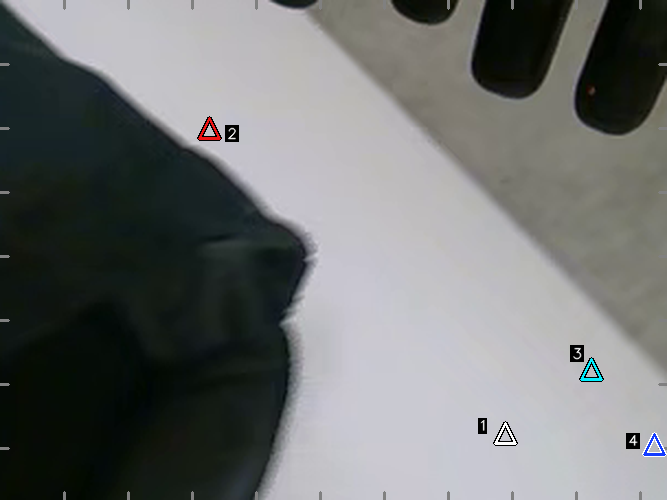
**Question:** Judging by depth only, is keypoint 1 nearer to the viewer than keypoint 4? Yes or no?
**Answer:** Yes

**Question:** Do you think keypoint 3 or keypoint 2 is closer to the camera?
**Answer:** Keypoint 2

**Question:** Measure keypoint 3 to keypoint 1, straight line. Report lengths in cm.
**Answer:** Around 16.0cm

